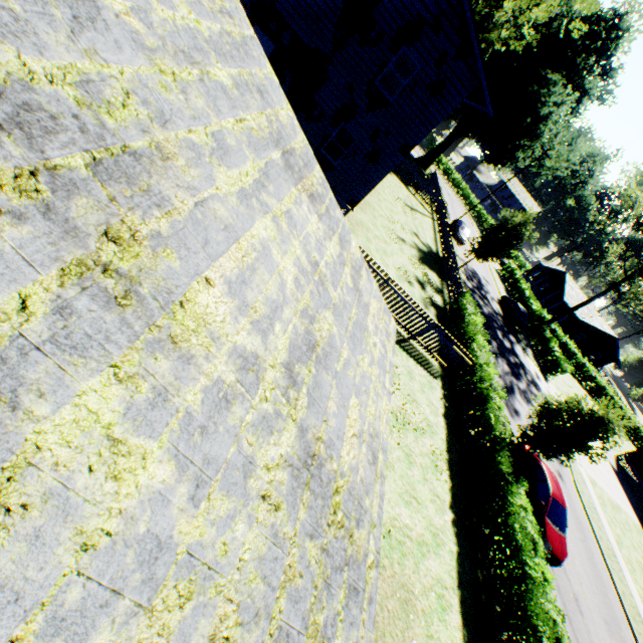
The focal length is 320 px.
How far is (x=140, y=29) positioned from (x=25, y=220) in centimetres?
161

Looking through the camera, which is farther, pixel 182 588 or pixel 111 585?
pixel 182 588

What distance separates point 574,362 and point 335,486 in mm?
55400

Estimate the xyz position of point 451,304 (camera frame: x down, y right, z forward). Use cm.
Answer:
(-112, 882, 2180)

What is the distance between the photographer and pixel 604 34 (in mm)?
39000

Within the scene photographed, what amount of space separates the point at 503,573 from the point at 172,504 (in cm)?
1370

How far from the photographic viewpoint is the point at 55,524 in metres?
1.02

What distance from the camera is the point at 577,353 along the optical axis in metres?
43.8

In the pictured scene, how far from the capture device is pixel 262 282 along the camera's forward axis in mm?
2352

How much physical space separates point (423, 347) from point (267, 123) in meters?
14.4

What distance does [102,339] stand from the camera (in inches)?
50.9

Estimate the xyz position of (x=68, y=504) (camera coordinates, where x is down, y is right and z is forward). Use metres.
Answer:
(0.60, -0.83, 1.06)

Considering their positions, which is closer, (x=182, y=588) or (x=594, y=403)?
(x=182, y=588)

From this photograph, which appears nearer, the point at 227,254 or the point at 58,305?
the point at 58,305

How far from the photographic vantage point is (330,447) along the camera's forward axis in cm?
254

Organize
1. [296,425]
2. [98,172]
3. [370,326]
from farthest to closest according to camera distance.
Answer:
1. [370,326]
2. [296,425]
3. [98,172]

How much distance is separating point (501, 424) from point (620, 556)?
15735mm

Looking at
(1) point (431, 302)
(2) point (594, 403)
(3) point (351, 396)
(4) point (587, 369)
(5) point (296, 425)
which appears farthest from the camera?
(4) point (587, 369)

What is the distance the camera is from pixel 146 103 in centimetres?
184

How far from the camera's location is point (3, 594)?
2.91ft

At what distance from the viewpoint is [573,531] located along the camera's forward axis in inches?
672

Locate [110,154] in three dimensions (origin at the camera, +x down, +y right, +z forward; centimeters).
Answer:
(-80, -102, 155)

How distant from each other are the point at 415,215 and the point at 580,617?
28.9 metres
